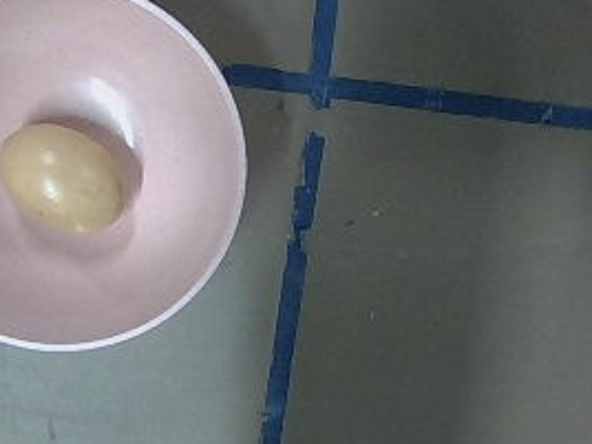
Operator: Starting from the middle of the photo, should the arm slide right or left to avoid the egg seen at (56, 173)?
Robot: Right
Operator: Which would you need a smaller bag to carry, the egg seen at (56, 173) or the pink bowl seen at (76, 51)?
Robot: The egg
